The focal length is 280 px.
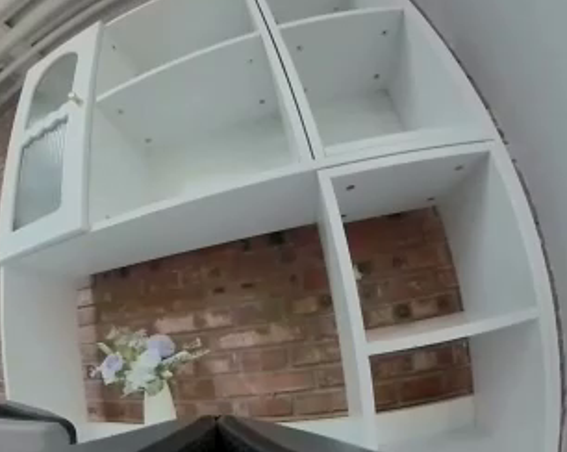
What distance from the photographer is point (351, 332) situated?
0.37 m

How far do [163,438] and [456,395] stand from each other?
0.74m

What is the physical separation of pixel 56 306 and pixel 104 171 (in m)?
0.40

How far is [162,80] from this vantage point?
1.836ft

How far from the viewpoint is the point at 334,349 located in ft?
2.05

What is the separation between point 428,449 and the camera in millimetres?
418

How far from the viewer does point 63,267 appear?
0.56 meters

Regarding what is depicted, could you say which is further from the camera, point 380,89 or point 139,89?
point 380,89

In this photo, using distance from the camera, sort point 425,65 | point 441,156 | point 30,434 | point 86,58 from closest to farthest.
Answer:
point 30,434 < point 441,156 < point 425,65 < point 86,58

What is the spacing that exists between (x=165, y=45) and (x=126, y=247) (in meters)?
0.65

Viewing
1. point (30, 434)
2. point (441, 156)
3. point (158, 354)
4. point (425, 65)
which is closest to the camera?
point (30, 434)

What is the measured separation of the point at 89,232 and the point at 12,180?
0.34 m

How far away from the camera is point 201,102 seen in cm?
65.5

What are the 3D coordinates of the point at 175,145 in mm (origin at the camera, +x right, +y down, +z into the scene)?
(-302, -242, 767)

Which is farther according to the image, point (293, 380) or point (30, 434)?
point (293, 380)

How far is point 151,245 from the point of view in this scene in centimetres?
57.0

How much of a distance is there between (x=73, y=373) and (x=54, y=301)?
0.21m

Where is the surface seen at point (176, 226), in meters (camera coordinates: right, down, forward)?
(-0.201, -0.002, 0.508)

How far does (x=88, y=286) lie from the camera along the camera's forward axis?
2.418 ft

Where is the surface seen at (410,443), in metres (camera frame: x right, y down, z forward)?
(0.279, 0.415, 0.453)

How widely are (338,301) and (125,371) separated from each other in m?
0.44

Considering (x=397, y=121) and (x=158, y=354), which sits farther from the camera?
(x=397, y=121)

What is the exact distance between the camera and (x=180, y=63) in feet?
1.77
